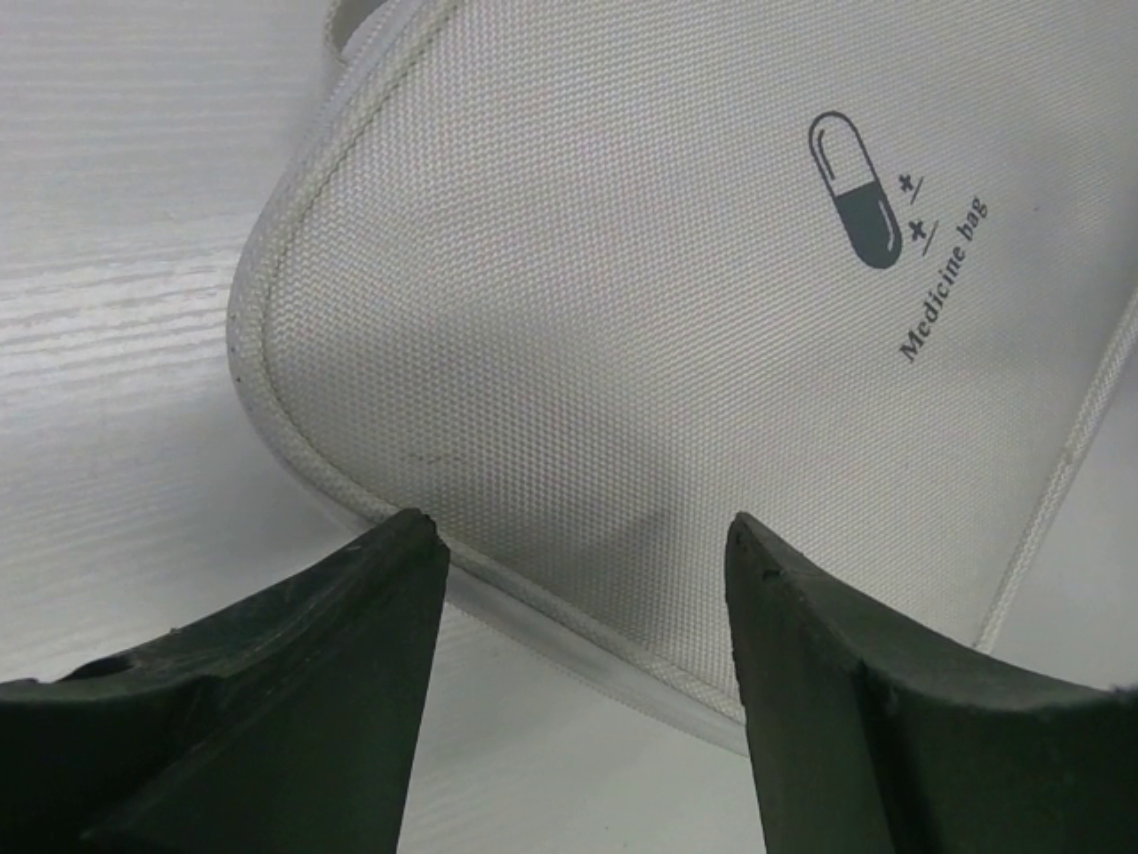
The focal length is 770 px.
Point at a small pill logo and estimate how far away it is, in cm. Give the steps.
Pixel: (836, 146)
Edges: (823, 113), (888, 266)
Size in the image = √((888 − 823)² + (266 − 113)²) = 166 px
Physical size ≈ 4.0 cm
Distance from the camera = focal length × physical size ÷ size in the image = 770 × 4.0 ÷ 166 = 18.6 cm
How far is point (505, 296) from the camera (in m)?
0.152
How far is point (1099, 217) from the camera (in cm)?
22.9
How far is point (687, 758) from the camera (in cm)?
29.3
